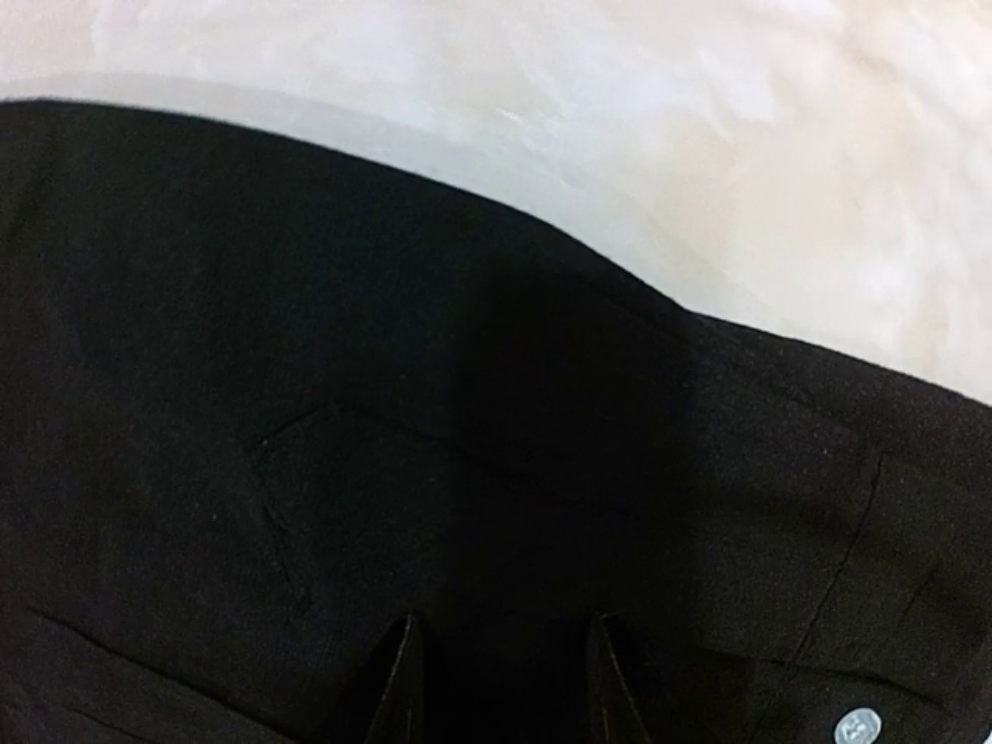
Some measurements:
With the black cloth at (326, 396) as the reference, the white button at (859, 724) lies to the right in the picture.
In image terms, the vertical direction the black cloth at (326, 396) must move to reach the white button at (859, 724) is down.
